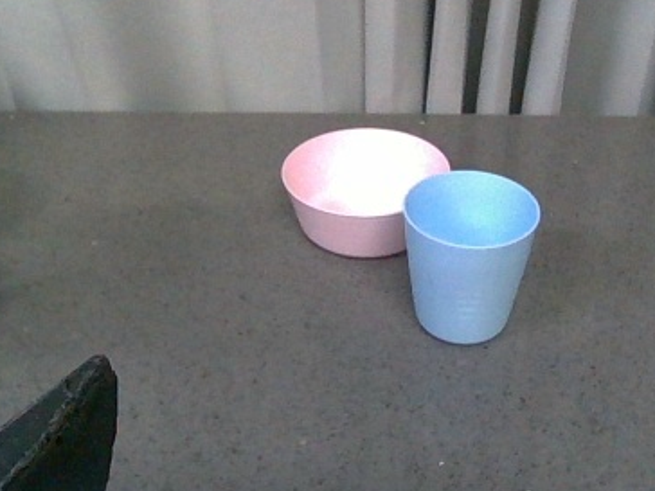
> Does the cup located at <472, 220> have a width larger than 30 millimeters? Yes or no?
yes
> Estimate the distance between the camera and the pink bowl. No need to be exact.
561 millimeters
> I'd like to know the distance between the pink bowl located at <348, 177> and the cup located at <472, 220>. No need to be exact.
147 millimeters
